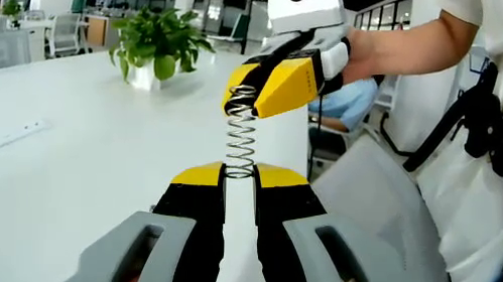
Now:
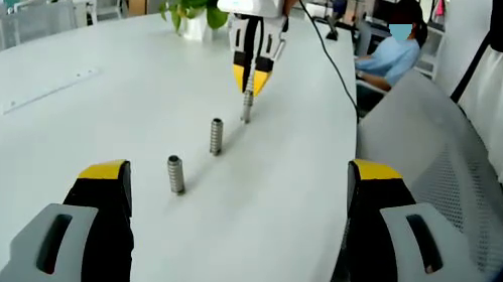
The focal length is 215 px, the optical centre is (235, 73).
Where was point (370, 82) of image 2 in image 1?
[325, 124]
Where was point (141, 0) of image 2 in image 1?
[100, 29]
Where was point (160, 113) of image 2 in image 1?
[103, 183]
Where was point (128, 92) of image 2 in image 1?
[72, 154]
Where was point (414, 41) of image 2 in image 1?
[372, 81]
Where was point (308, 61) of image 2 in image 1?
hidden
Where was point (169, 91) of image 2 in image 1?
[112, 156]
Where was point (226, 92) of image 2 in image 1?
[169, 158]
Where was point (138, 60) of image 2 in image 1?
[83, 114]
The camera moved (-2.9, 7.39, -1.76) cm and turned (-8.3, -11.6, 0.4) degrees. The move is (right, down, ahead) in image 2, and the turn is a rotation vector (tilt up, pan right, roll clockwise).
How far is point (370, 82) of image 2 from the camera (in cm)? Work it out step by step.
In image 1: (325, 124)
Lens distortion: too large to triangulate
Depth by eye ≈ 98.9 cm
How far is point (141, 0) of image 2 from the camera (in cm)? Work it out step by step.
In image 1: (100, 29)
Lens distortion: too large to triangulate
Depth by eye ≈ 423.0 cm
